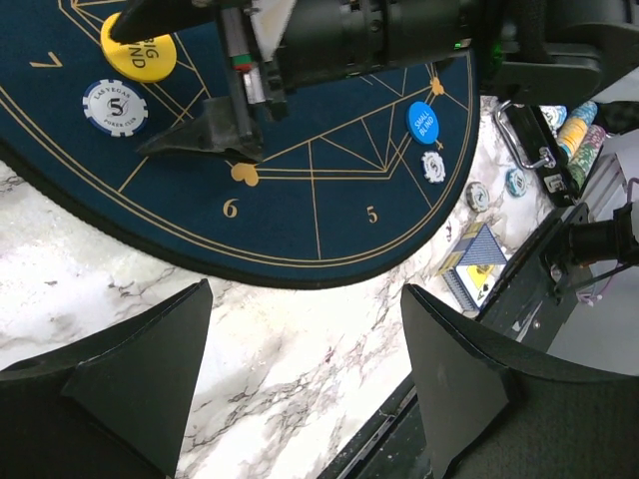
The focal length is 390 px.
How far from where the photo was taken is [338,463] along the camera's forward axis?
342mm

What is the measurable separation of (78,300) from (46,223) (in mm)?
52

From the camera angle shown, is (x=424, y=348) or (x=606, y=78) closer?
(x=424, y=348)

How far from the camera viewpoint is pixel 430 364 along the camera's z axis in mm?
111

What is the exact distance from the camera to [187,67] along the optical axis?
0.303m

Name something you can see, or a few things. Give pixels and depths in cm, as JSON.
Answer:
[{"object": "chip stacks", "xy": [579, 120], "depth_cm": 62.8}]

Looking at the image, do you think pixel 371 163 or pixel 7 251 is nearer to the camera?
pixel 7 251

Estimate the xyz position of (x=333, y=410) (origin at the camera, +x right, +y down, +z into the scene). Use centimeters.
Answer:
(1.0, 14.7, 34.5)

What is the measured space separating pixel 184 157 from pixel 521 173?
482 mm

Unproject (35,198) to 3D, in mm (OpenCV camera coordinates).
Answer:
(-178, -29, 240)

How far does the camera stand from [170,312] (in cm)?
11.0

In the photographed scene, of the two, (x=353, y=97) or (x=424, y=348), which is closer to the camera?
(x=424, y=348)

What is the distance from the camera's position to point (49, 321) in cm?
23.6

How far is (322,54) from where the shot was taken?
19.6 centimetres

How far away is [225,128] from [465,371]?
14.0 centimetres

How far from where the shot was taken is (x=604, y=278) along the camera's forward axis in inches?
26.96

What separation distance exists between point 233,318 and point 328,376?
105mm

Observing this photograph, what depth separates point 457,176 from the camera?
0.483 meters
